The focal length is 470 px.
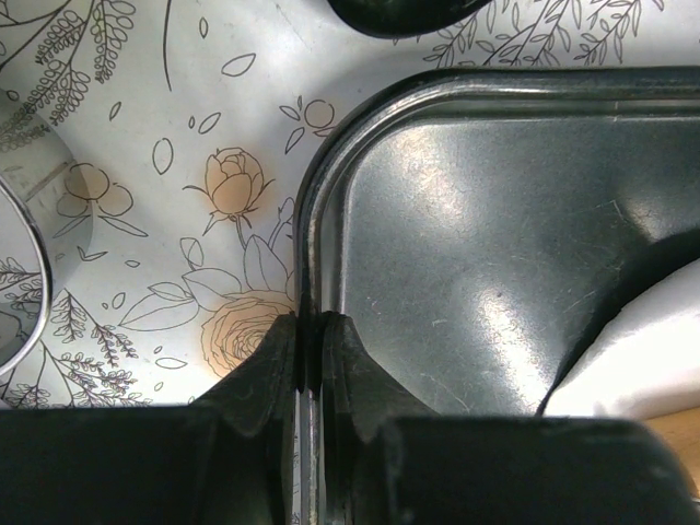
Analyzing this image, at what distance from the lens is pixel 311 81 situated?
119mm

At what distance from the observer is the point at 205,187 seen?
12.7 centimetres

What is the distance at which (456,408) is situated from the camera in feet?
0.619

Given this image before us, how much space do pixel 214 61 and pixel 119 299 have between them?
0.248 ft

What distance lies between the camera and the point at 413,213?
142 millimetres

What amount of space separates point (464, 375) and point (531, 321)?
3.2 cm

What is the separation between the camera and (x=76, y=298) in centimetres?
13.7

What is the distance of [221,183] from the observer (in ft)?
0.418

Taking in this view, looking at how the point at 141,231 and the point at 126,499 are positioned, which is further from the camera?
the point at 141,231

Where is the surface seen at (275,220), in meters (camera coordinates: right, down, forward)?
(-0.022, -0.012, 0.136)

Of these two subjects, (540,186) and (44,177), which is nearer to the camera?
(44,177)

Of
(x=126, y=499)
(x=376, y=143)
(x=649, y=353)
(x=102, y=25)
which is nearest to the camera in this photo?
(x=126, y=499)

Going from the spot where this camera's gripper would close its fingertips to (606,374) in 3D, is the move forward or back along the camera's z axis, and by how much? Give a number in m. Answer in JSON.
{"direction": "forward", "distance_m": 0.031}

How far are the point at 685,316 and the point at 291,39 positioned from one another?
0.153 m

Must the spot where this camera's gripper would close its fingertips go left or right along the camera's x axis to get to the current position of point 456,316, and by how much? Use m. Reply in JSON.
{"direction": "right", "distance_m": 0.048}

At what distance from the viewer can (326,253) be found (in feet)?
0.464

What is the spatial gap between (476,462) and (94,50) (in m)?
0.119

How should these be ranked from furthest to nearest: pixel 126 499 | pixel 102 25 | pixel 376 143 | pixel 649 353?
pixel 649 353, pixel 376 143, pixel 102 25, pixel 126 499

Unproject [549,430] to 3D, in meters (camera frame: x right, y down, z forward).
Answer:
(0.014, 0.012, 0.033)

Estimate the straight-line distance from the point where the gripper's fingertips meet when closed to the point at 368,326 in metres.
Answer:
0.020

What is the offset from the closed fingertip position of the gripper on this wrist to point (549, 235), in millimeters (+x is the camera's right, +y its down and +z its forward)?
(75, -29, 5)

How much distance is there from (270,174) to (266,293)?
3.9 cm

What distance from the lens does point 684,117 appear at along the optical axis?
0.141m

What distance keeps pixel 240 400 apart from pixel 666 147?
143mm

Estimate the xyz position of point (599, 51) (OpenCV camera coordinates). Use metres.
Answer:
(0.066, -0.056, 0.129)

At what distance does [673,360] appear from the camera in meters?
0.172

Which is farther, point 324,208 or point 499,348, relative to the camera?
point 499,348
